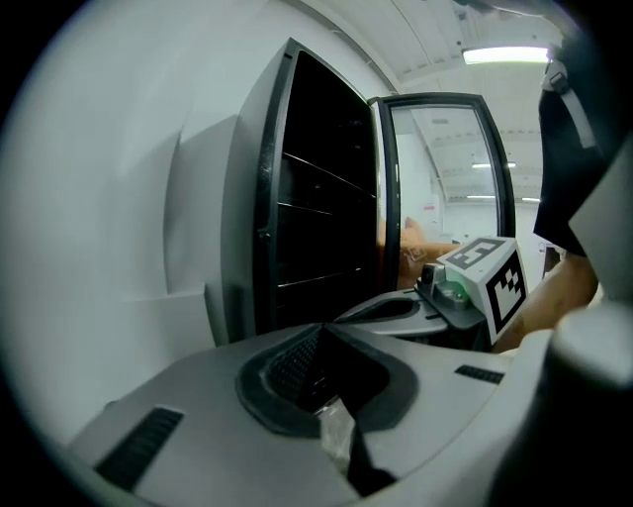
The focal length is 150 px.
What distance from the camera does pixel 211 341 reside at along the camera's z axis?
36.9cm

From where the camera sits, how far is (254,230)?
197 millimetres

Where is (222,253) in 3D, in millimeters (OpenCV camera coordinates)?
(-330, 8, 455)

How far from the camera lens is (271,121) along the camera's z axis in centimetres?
18.7

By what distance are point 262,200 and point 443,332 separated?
252mm

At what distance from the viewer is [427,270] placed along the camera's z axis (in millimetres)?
144

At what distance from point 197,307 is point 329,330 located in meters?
0.453

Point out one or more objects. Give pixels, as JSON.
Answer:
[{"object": "fridge door", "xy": [444, 178]}]

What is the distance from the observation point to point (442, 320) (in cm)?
10.4

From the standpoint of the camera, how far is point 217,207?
43.2 centimetres

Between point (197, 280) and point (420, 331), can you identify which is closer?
point (420, 331)

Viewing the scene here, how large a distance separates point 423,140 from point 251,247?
3.668 m

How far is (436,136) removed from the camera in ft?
6.859

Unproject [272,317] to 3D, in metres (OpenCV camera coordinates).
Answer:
(-0.072, 0.101, 0.213)

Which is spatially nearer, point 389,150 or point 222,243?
point 389,150

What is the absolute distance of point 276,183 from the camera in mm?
205

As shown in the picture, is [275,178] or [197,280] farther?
[197,280]

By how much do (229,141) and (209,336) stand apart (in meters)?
0.666
